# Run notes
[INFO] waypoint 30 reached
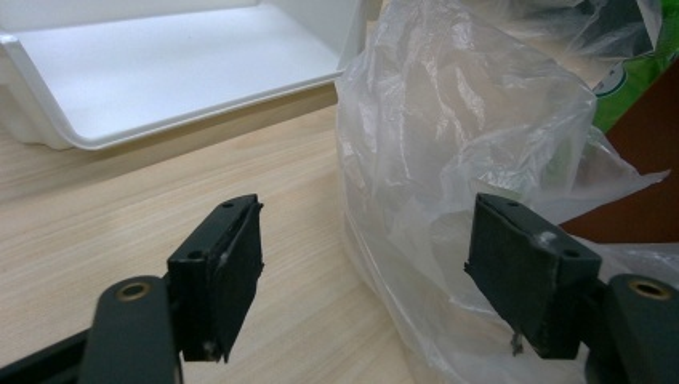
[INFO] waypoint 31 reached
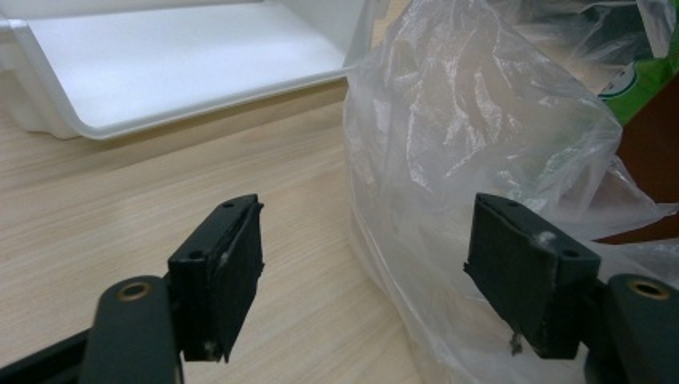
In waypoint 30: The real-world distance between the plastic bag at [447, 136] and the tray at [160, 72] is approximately twenty-six centimetres.
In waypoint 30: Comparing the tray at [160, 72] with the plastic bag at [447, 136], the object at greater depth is the tray.
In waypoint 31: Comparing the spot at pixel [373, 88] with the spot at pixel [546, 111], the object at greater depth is the spot at pixel [373, 88].
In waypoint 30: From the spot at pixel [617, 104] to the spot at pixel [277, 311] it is nineteen centimetres.
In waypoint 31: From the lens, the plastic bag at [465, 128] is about fifteen centimetres away.
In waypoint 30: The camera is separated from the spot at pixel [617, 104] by fifteen centimetres.
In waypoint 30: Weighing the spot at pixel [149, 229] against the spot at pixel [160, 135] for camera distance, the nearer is the spot at pixel [149, 229].
